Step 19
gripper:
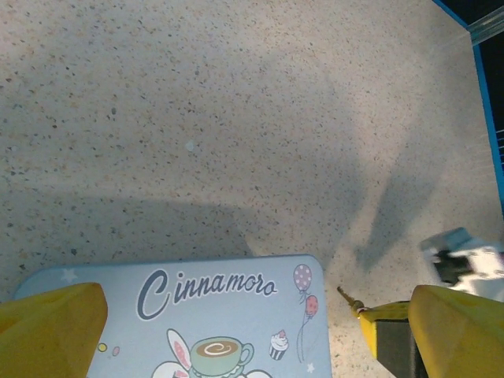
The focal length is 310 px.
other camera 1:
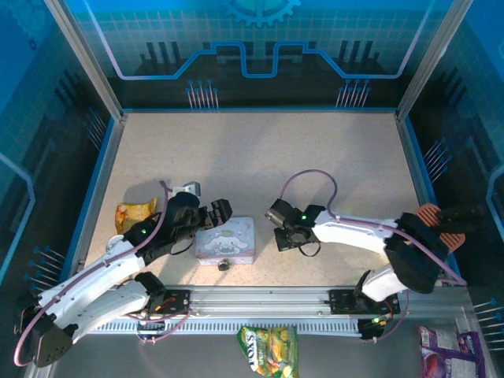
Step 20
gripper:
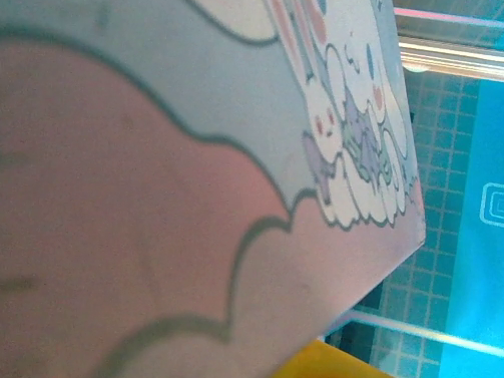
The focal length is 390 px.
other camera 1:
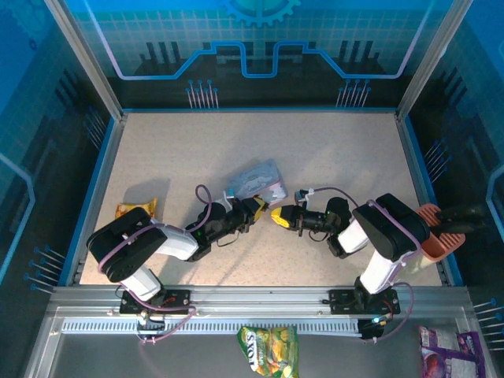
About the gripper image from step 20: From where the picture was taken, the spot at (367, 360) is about 64.3 centimetres away.
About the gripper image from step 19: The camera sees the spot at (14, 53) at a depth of 20.2 centimetres.
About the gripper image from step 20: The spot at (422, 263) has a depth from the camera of 67.7 centimetres.
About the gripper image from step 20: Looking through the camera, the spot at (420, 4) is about 67.3 centimetres away.
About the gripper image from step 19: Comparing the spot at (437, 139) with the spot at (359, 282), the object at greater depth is the spot at (437, 139).
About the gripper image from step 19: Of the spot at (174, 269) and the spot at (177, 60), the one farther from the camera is the spot at (177, 60).
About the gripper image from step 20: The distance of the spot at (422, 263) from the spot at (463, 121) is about 27.5 centimetres.
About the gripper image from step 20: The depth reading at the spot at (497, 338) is 64.0 centimetres.
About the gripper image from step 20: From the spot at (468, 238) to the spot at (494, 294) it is 9.8 centimetres.
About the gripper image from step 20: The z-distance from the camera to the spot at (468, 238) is 68.3 centimetres.
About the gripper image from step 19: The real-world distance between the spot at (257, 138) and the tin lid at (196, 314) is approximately 18.4 centimetres.
